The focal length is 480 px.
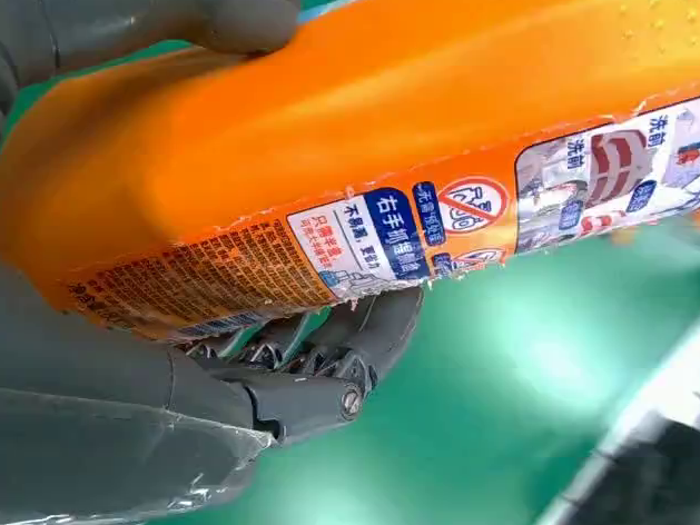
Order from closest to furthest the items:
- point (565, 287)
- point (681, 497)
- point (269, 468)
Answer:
point (269, 468), point (565, 287), point (681, 497)

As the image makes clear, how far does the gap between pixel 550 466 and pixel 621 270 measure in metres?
0.273

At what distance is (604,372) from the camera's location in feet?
2.011

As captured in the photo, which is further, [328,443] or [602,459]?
[602,459]

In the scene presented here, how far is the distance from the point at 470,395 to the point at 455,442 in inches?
2.11

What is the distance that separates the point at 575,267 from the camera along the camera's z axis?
0.472 meters

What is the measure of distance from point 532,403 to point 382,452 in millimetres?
214

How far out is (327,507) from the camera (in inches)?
14.92

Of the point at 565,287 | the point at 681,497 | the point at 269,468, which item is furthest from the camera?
the point at 681,497

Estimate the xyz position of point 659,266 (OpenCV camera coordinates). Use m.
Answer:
(0.362, 0.005, 0.587)

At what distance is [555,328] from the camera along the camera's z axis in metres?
0.493

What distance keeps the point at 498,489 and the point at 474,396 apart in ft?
0.613

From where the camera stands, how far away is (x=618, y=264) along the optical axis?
1.707ft

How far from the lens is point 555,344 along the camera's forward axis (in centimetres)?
50.6

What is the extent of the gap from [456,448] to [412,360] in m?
0.149

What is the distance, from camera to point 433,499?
47.8cm

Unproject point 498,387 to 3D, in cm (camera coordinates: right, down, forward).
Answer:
(14.0, 11.9, 46.7)

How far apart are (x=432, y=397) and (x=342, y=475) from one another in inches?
3.86

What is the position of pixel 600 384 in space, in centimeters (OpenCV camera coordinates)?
(31.2, 15.3, 62.0)

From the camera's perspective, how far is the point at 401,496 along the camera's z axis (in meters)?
0.436

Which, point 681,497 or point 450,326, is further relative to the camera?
point 681,497

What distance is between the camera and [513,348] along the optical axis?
457 millimetres

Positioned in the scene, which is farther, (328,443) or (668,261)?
(668,261)
